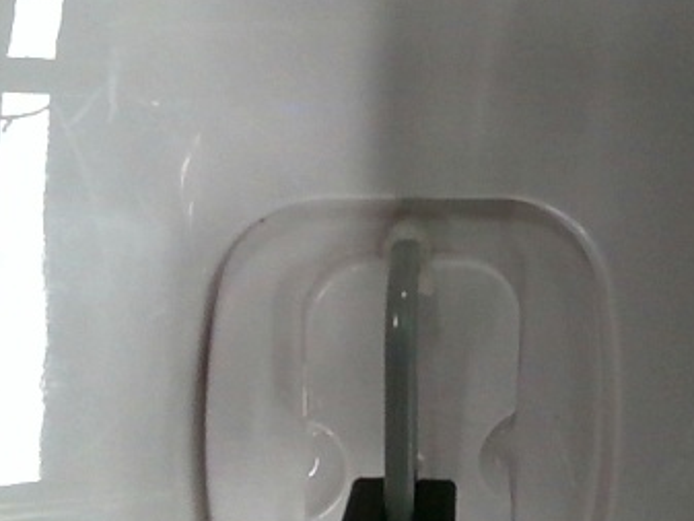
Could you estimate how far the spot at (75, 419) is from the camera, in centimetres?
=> 21.9 centimetres.
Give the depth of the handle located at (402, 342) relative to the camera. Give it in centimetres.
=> 19.6 centimetres.
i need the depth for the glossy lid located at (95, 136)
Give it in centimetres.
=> 21.0 centimetres.
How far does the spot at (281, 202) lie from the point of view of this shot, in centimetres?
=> 21.4 centimetres.
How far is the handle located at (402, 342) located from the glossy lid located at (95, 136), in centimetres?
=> 9.3 centimetres.
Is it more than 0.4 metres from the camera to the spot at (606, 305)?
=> No.
